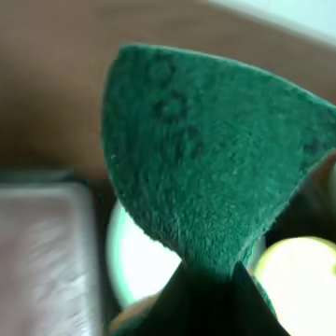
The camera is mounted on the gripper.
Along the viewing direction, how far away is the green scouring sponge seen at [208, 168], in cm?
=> 8.4 cm
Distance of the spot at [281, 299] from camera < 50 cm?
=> yep
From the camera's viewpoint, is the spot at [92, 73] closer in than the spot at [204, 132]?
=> nope
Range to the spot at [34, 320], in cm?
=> 25.4 cm
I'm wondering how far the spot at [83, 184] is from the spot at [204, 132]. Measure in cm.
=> 24.6 cm
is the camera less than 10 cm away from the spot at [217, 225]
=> yep
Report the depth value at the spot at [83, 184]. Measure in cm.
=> 31.1 cm
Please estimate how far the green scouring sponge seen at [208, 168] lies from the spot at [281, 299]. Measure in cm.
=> 35.7 cm
